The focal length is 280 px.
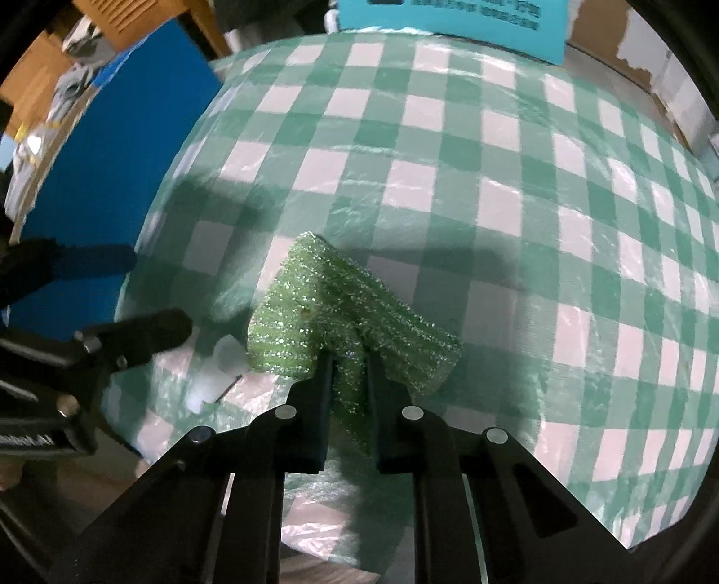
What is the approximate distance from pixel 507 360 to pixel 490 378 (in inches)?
0.56

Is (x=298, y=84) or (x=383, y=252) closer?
(x=383, y=252)

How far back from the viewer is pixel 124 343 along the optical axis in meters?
0.074

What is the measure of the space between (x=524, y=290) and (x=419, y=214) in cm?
7.8

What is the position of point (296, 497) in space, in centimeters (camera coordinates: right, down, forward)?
(-2.7, 10.9, 11.5)

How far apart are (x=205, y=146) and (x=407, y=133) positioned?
0.159 m

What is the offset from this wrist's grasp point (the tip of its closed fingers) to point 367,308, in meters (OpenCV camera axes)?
(0.008, -0.028, -0.001)

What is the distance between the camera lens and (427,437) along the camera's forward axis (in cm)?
6.6

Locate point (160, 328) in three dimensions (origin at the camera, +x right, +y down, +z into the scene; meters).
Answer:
(-0.076, 0.015, 0.093)

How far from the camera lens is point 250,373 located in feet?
0.483

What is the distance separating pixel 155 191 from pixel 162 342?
7.32 inches

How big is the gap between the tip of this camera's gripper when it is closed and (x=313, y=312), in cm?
3.1

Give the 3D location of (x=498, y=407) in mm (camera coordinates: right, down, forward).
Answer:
(80, 62, 122)

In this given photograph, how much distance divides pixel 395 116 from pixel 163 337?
20.0 centimetres

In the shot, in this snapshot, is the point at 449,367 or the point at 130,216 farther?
the point at 130,216

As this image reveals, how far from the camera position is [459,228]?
0.152 m

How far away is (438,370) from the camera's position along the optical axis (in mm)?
123

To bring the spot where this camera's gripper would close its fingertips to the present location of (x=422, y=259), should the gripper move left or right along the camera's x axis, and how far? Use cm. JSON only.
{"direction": "right", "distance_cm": 4.1}

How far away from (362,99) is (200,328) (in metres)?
0.204

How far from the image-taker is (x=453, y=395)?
129 mm

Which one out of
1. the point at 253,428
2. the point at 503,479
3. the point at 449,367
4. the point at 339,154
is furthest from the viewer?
the point at 339,154

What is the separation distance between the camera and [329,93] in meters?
0.185

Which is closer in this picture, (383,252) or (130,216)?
(383,252)

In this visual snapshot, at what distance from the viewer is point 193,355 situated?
6.02 inches

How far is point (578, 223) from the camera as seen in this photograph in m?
0.137

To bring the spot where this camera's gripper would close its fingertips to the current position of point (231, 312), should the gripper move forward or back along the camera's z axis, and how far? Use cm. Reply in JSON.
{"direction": "forward", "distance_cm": 2.9}

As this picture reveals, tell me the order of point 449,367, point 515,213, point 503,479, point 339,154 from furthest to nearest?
point 339,154 > point 515,213 > point 449,367 > point 503,479
